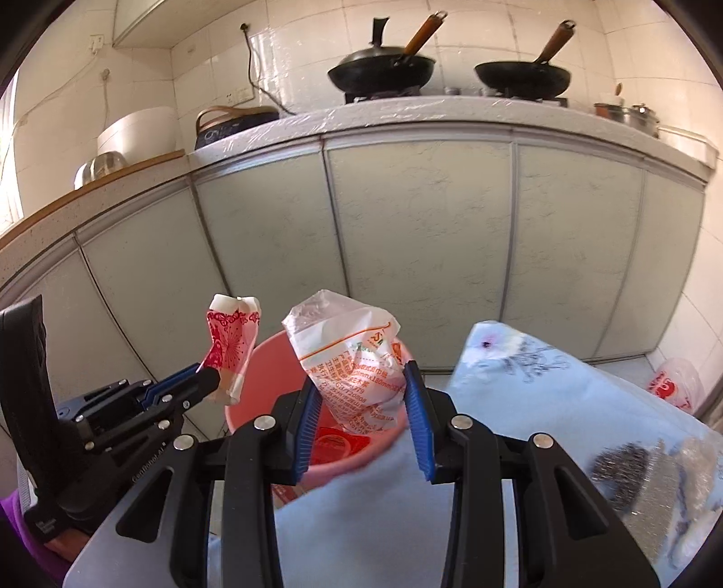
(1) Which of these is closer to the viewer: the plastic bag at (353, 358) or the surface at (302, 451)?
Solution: surface at (302, 451)
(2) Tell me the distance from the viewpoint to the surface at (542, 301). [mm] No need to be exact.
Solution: 612
